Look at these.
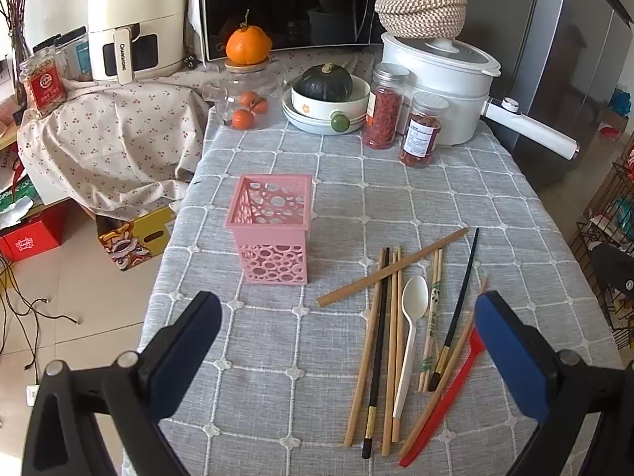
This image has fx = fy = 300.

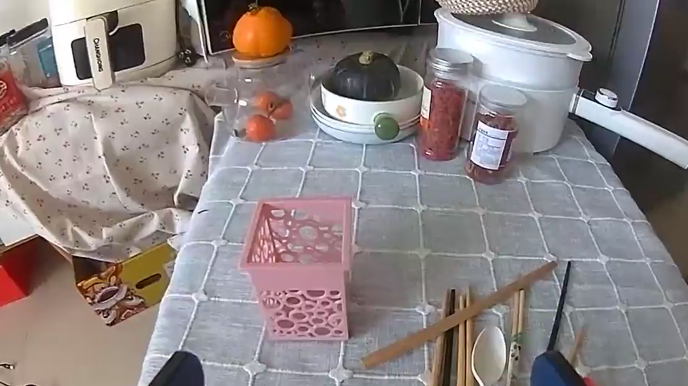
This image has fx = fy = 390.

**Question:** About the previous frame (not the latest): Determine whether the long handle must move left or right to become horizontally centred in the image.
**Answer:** Left

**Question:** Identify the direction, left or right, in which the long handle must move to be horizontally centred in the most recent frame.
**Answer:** Left

